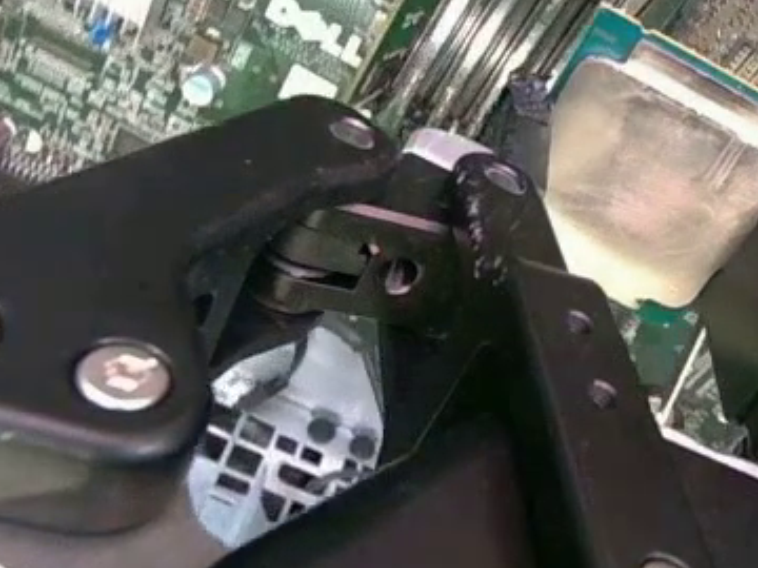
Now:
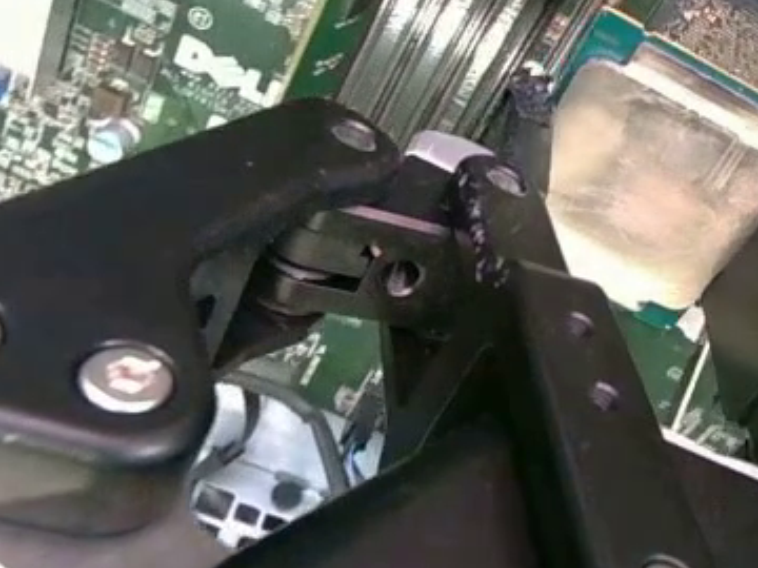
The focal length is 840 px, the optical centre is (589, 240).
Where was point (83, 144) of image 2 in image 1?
[174, 87]
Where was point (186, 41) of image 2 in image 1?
out of view
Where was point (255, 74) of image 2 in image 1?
[337, 29]
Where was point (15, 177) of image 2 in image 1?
[107, 116]
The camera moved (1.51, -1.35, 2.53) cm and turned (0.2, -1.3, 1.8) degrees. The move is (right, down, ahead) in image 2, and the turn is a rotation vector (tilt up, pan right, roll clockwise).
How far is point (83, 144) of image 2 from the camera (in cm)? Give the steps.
Same point in image 1: (174, 87)
Lens distortion: small
With the camera's turn undone = (174, 87) rotated by (-0.2, 1.3, -1.8) degrees = (193, 104)
Disparity in x = 193 - 83 = 110 px
Pixels from centre = 193 - 589 = -396 px
Depth = (focal length * move right - pixels from centre * move ahead) / disparity = (840 * 1.51 - (-396) * 2.53) / 110 = (1268.4 - (-1001.88)) / 110 = 2270.28 / 110 = 20.6 cm
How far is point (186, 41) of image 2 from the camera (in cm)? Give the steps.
Same point in image 1: out of view, so can't triangulate
Depth by eye: about 18.7 cm
